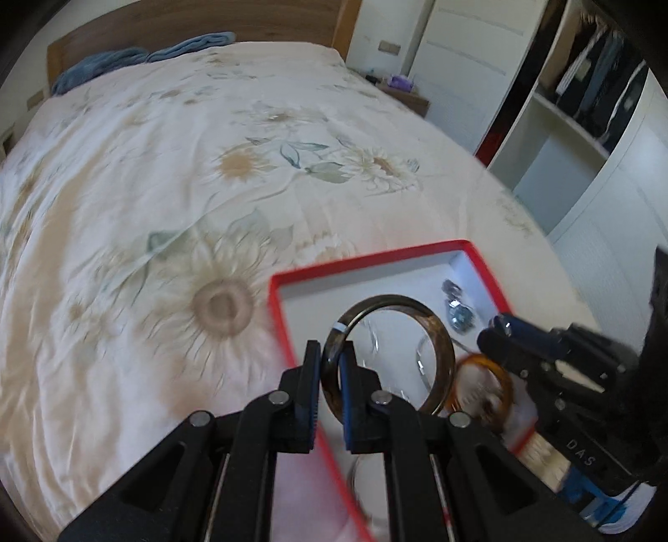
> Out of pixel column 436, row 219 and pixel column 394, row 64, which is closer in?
pixel column 436, row 219
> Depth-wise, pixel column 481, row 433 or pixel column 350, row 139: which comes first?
pixel column 481, row 433
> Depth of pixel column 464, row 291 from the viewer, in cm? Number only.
24.6
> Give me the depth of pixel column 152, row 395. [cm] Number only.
13.4
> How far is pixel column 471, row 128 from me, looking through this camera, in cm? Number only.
108.5
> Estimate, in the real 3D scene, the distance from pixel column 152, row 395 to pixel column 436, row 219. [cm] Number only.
33.8
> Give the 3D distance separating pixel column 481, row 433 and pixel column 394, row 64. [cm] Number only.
205.7
